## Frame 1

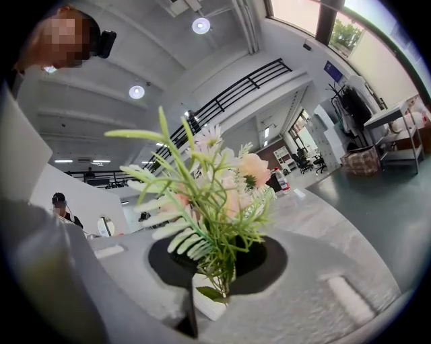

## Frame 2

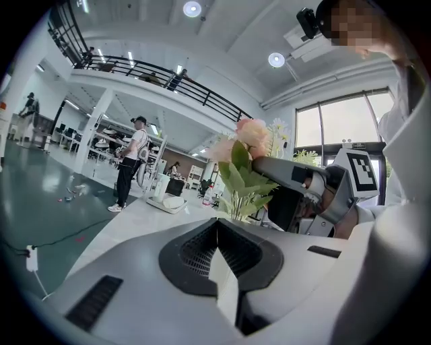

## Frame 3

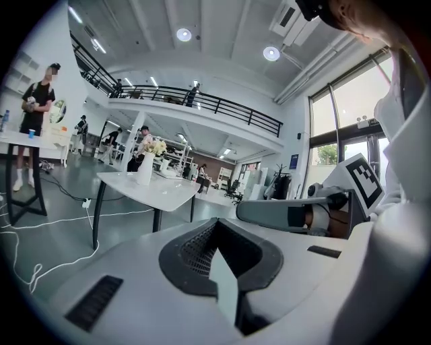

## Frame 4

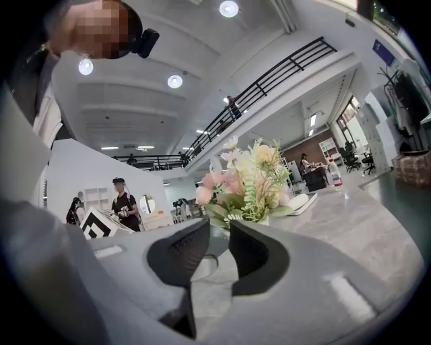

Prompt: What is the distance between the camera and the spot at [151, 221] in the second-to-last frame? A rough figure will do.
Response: 1.3 m

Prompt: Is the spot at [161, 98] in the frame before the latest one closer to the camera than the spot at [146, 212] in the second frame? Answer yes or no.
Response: no

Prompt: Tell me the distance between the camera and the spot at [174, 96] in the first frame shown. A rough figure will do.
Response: 3.9 m

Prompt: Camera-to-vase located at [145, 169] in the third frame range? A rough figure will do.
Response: 0.6 m

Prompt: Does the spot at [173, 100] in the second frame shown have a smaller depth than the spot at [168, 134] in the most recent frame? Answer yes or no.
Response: yes

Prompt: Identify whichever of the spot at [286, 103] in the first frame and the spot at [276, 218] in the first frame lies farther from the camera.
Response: the spot at [286, 103] in the first frame

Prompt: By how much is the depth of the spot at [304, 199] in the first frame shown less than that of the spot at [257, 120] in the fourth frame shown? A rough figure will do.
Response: 2.1 m

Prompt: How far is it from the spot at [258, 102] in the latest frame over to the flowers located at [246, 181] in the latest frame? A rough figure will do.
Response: 3.1 m

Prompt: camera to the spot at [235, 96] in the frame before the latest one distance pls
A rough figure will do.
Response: 3.7 m

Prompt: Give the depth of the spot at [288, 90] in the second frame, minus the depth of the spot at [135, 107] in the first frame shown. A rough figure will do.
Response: -1.3 m

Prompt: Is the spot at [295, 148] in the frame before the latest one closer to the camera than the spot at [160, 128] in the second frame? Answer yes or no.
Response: yes

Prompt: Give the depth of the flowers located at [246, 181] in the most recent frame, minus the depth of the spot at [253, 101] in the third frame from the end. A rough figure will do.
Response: -3.7 m

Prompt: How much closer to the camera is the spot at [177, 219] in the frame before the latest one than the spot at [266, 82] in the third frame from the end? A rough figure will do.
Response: 1.9 m

